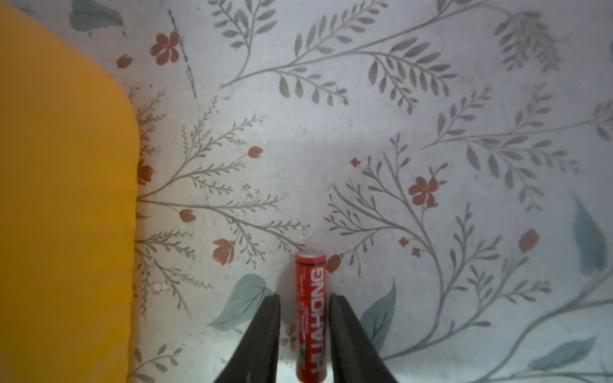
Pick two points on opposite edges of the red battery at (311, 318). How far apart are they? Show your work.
Real size ≈ 1.1 cm
Opposite edges: (298, 318), (326, 318)
Size in the image = 326 - 298 = 28 px
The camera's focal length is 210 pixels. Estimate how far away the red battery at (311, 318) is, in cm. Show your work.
Distance = focal length · real size / size in the image = 210 · 1.1 / 28 = 8.3 cm
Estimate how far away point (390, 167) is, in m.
0.099
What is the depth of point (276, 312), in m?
0.088
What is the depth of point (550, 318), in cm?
9.2
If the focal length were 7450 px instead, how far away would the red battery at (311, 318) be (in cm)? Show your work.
Distance = focal length · real size / size in the image = 7450 · 1.1 / 28 = 292.7 cm
